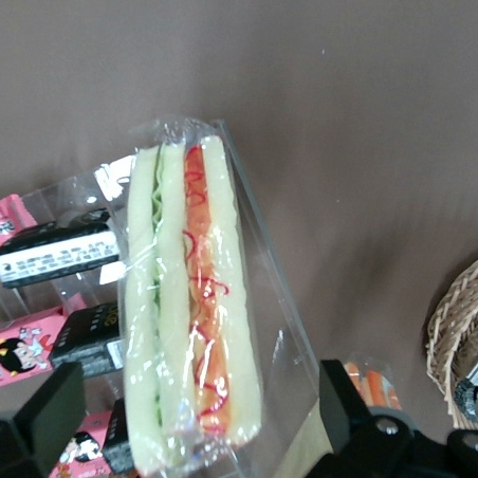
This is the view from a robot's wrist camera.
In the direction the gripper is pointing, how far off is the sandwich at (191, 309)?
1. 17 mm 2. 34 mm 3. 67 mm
1

